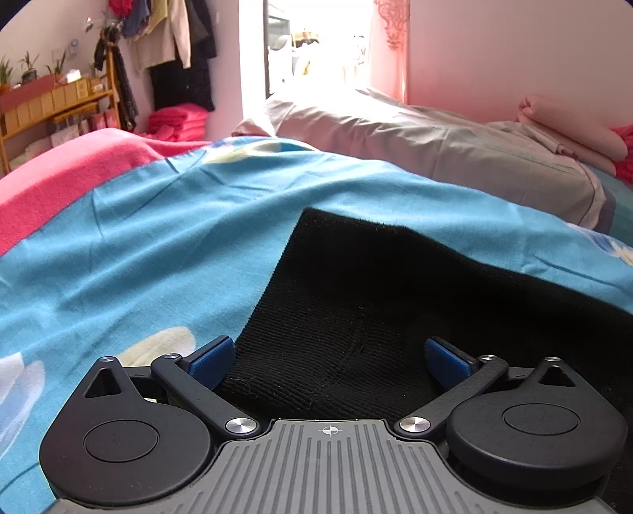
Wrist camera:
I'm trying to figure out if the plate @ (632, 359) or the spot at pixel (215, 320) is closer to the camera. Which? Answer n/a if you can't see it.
n/a

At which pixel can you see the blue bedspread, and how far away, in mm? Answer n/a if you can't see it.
(158, 253), 216 mm

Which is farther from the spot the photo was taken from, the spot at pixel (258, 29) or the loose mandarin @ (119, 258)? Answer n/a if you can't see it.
n/a

